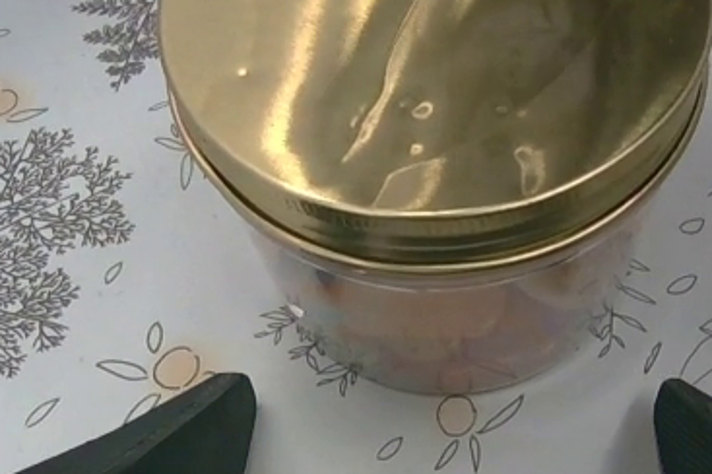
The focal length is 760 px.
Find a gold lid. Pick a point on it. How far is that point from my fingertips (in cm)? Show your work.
Where the fingertips would meet: pixel (449, 392), depth ≈ 14.9 cm
Gold lid: pixel (435, 55), depth ≈ 10.6 cm
Forward = object depth − fingertip depth = 10.6 − 14.9 = -4.3 cm
Right of the fingertips ≈ -0.2 cm
Down from the fingertips ≈ -5.2 cm
Total distance = √(forward² + right² + down²) = √((-4.3)² + (-0.2)² + (-5.2)²) = 6.8 cm
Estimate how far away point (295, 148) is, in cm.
9.9
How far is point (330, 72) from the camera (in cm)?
10.4
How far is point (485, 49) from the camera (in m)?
0.106
